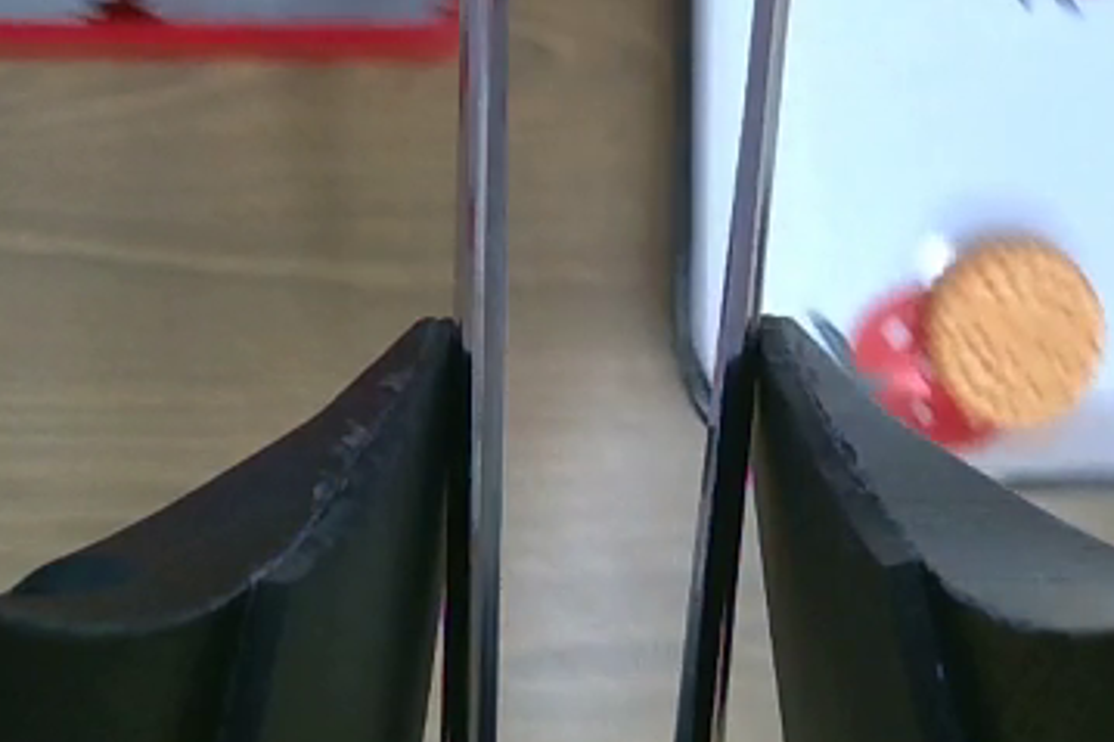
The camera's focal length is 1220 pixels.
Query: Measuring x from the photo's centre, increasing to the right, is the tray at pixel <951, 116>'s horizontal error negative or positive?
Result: positive
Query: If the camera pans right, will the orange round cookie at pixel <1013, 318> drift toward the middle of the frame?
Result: yes
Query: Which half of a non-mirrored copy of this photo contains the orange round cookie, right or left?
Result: right
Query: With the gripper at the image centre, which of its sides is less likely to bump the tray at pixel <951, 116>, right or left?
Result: left
